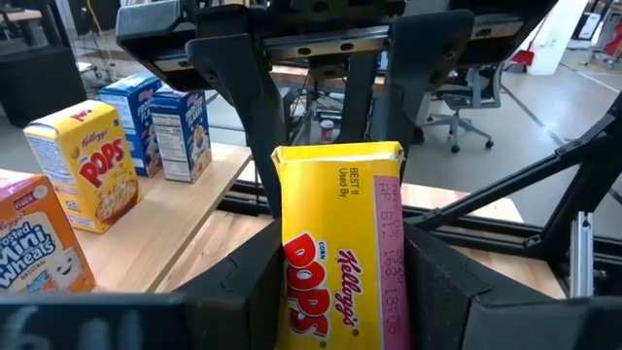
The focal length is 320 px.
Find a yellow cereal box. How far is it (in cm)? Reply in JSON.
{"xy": [76, 137], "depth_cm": 29.6}
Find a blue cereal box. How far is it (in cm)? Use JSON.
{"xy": [178, 107], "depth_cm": 37.2}
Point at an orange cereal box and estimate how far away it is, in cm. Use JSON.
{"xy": [44, 266], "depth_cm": 23.8}
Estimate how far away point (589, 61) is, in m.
5.08
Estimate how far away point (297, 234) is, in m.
0.08
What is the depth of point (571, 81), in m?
4.69
